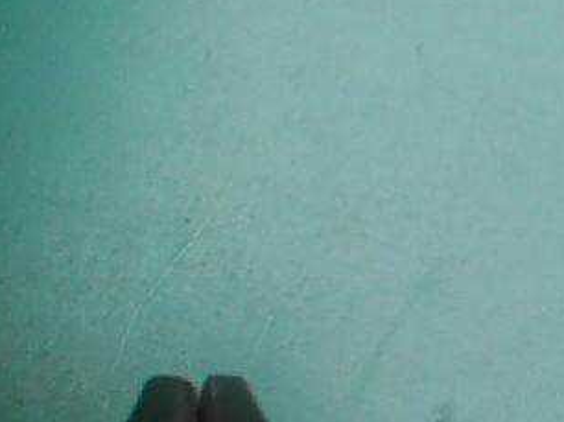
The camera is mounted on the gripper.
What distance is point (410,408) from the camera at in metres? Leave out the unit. 0.345
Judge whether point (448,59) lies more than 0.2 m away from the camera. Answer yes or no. Yes
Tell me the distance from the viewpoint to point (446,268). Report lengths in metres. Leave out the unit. 0.357
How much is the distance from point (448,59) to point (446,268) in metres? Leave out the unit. 0.085
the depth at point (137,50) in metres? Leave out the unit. 0.368
